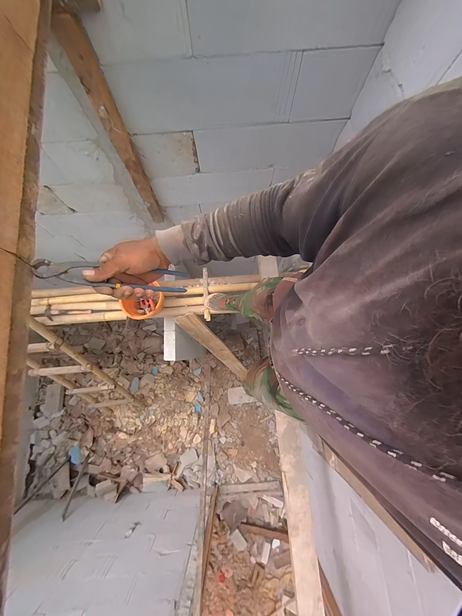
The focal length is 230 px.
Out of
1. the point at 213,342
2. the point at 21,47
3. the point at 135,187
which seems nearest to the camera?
the point at 21,47

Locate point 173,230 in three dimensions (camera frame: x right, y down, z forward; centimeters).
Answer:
(-10.2, -13.7, 40.0)

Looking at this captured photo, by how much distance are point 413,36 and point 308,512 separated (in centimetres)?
181.1

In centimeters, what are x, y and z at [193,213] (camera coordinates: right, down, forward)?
(-21.8, -55.7, 133.2)

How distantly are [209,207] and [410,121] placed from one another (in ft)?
4.11

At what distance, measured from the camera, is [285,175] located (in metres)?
1.12

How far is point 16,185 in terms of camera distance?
322mm

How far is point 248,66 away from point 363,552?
76.47 inches

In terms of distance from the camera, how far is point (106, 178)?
103.2 cm

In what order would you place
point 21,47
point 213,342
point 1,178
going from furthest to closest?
point 213,342
point 21,47
point 1,178

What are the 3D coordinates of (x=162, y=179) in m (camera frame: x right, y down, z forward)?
(-0.329, -0.611, 1.077)

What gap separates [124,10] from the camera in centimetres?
55.6

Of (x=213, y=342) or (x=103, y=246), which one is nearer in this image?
(x=103, y=246)

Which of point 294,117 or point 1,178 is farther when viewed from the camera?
point 294,117

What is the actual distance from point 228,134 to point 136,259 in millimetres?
836

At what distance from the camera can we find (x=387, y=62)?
0.67m

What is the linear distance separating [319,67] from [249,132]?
0.28 m

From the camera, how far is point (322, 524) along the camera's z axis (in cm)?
162.8

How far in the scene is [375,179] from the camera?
17.3 cm

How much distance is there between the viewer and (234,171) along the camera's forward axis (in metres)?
1.09

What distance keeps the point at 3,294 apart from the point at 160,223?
1167 mm

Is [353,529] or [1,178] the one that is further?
[353,529]

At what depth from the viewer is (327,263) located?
0.748 feet
